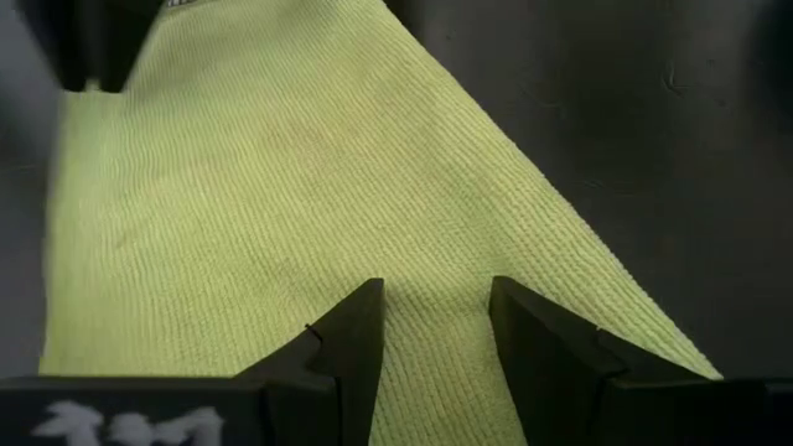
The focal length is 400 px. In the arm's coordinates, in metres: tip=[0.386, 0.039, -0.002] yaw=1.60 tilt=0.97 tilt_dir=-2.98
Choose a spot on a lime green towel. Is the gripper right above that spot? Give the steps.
Lime green towel: at (295, 167)
Where the gripper would land: (437, 297)
Error right in the picture ~ -0.048 m
Error up in the picture ~ 0.053 m
Picture right, in the arm's axes = (cos(yaw), sin(yaw)) = (cos(1.60), sin(1.60)) = (-0.029, 1.000)
Picture up, in the arm's axes = (-sin(yaw), cos(yaw)) = (-1.000, -0.029)
Move = error right * picture right + error up * picture up = -0.048 * (-0.029, 1.000) + 0.053 * (-1.000, -0.029) = (-0.052, -0.050) m
Target = tip + move = (0.386, 0.039) + (-0.052, -0.050) = (0.334, -0.011) m
Length of the move = sqrt((-0.052)**2 + (-0.050)**2) = 0.072 m
Lined up (within 0.02 m)? 0.072 >= 0.02, so no
